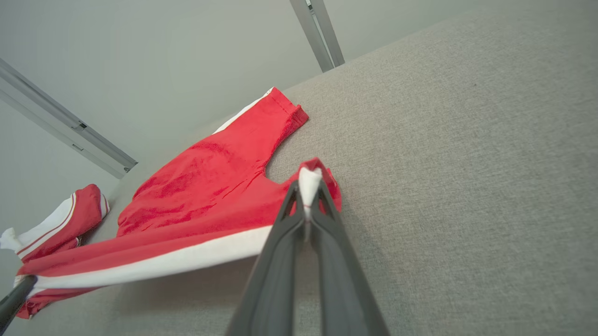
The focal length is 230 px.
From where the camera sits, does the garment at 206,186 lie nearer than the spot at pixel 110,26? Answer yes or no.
Yes
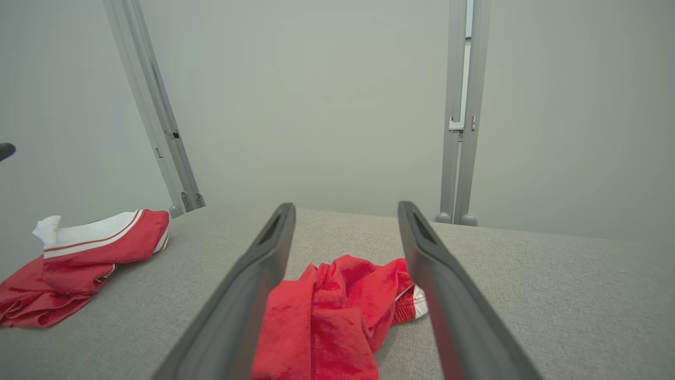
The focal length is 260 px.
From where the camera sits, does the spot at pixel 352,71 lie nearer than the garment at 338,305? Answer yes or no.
No
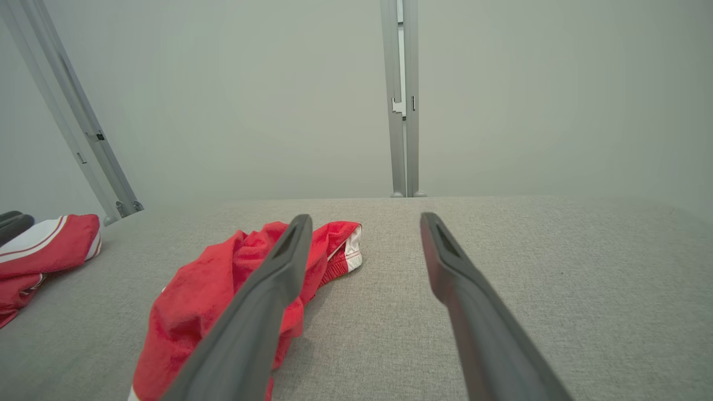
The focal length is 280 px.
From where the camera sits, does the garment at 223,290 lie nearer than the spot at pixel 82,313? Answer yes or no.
Yes
